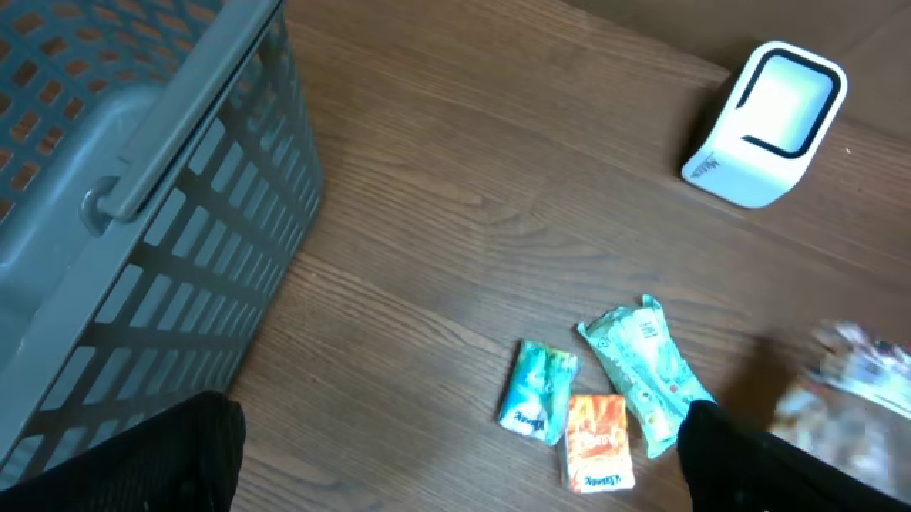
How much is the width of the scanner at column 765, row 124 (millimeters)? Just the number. 93
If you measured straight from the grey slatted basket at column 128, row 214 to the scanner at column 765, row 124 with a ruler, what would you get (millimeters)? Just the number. 475
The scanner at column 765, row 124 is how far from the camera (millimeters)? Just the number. 410
